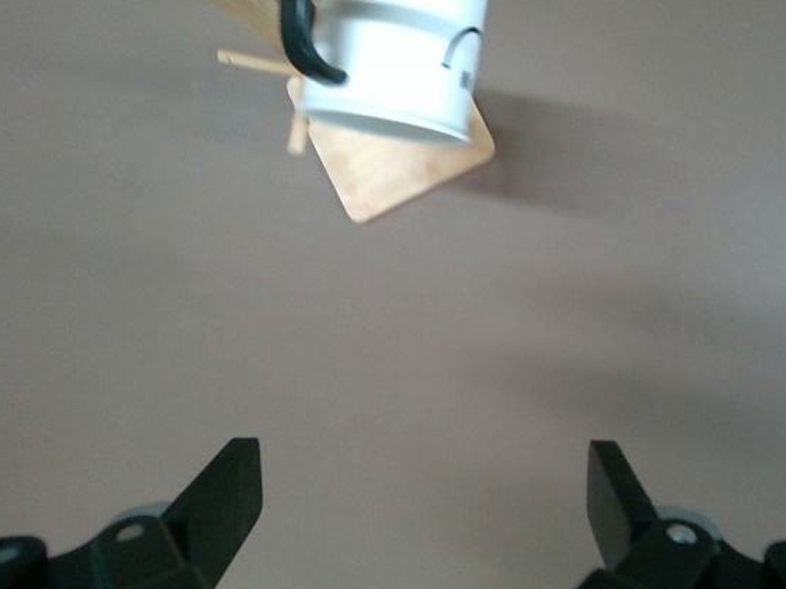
The straight-line distance between the gripper tips and the cup is eighteen centimetres.
